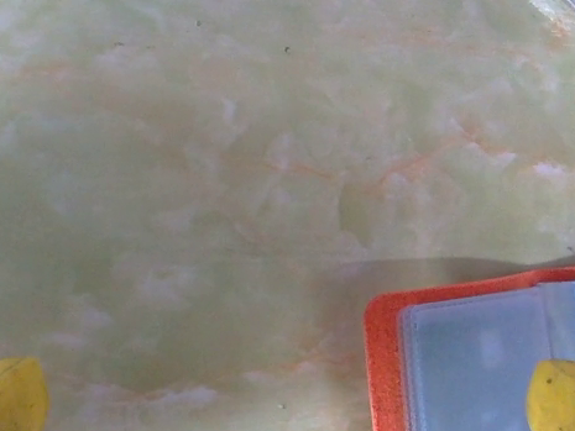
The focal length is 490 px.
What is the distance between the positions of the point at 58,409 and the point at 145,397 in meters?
0.02

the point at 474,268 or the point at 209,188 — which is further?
the point at 474,268

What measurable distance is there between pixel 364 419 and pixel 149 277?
77mm

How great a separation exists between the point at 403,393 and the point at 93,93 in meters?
0.12

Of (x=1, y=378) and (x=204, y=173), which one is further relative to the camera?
(x=204, y=173)

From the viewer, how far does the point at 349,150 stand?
0.516 ft

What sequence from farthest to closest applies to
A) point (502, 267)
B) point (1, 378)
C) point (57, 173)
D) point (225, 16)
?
1. point (502, 267)
2. point (225, 16)
3. point (57, 173)
4. point (1, 378)

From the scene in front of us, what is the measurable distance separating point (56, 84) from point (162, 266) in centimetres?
5.7

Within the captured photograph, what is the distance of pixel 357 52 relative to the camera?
16.3 centimetres

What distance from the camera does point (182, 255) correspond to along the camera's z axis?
13.6cm

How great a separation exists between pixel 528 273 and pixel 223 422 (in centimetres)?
11.2

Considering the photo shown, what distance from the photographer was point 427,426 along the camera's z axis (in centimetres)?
14.5

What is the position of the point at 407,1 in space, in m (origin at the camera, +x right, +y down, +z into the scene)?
(0.043, -0.077, 0.172)

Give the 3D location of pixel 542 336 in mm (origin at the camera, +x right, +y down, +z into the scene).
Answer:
(83, 39, 159)

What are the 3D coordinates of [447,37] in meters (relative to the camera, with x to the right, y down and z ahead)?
(0.058, -0.065, 0.176)

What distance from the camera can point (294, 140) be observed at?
0.496ft

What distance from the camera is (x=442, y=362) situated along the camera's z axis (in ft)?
0.49

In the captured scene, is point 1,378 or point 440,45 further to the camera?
point 440,45

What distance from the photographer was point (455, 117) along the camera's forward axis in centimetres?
17.3

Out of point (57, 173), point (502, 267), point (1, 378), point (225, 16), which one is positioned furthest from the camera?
point (502, 267)

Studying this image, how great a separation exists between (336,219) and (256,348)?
4.6cm

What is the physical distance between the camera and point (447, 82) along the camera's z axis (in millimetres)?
173

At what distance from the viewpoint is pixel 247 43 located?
0.15 metres
